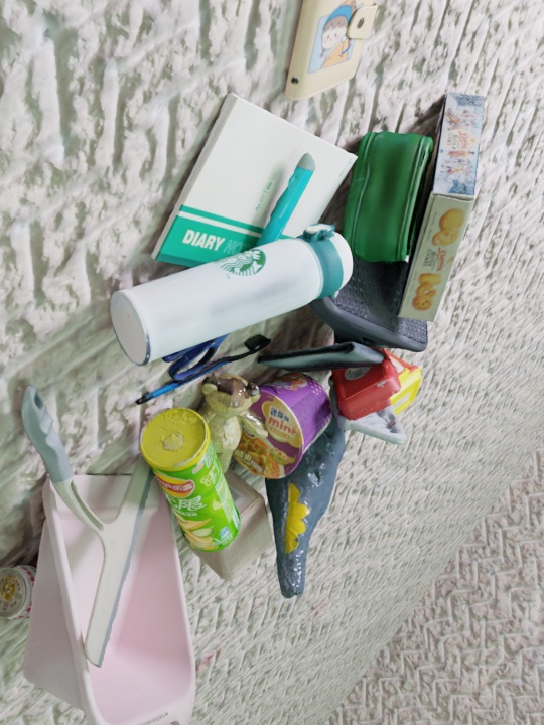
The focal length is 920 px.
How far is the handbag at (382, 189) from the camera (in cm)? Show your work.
Edge pixels: (398, 133), (369, 261)
Real size parallel to the image plane ≈ 13.5 cm
Apparent size = √((398 - 369)² + (261 - 133)²) = 131 px
Distance = focal length × real size / apparent size = 920 × 13.5 / 131 = 94.8 cm
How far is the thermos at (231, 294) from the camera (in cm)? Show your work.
Edge pixels: (115, 335), (352, 255)
Real size parallel to the image plane ≈ 22.1 cm
Apparent size = √((352 - 115)² + (335 - 255)²) = 250 px
Distance = focal length × real size / apparent size = 920 × 22.1 / 250 = 81.3 cm
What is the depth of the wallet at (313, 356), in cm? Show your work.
Edge pixels: (258, 362), (382, 352)
Real size parallel to the image plane ≈ 14.4 cm
Apparent size = √((382 - 258)² + (362 - 352)²) = 124 px
Distance = focal length × real size / apparent size = 920 × 14.4 / 124 = 106.8 cm
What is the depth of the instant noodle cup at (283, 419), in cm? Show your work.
Edge pixels: (314, 378), (246, 470)
Real size parallel to the image plane ≈ 13.4 cm
Apparent size = √((314 - 246)² + (470 - 378)²) = 114 px
Distance = focal length × real size / apparent size = 920 × 13.4 / 114 = 108.1 cm
